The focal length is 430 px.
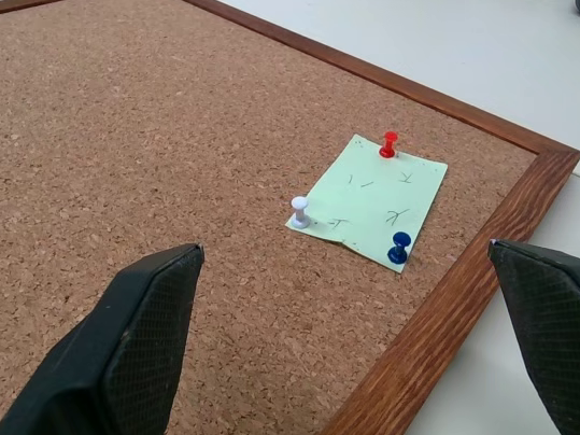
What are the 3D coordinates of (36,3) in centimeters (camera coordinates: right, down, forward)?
(-19.3, -16.3, 32.8)

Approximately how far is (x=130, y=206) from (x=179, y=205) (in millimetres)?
20

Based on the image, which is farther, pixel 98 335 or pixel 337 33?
pixel 337 33

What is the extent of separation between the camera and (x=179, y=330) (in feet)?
0.289

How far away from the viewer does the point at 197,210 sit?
0.594 feet

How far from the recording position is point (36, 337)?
0.449 feet

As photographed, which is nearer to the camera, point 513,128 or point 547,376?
point 547,376

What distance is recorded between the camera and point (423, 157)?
218 mm

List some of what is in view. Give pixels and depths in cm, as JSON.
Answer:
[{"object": "red pushpin", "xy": [388, 145], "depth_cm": 21.1}, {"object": "blue pushpin", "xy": [398, 250], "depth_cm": 16.7}, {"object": "green note", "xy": [369, 201], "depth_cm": 18.9}]

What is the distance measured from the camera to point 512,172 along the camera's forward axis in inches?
8.39

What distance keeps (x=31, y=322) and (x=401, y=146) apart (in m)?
0.181

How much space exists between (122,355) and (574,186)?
0.242 metres

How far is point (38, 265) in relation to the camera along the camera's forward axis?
0.157 m

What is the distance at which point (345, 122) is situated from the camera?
0.237 m

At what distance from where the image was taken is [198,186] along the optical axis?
19.1 cm

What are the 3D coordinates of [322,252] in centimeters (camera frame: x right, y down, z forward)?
(1.3, 1.4, 16.9)

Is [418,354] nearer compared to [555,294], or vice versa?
[555,294]

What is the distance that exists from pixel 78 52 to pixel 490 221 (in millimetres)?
267
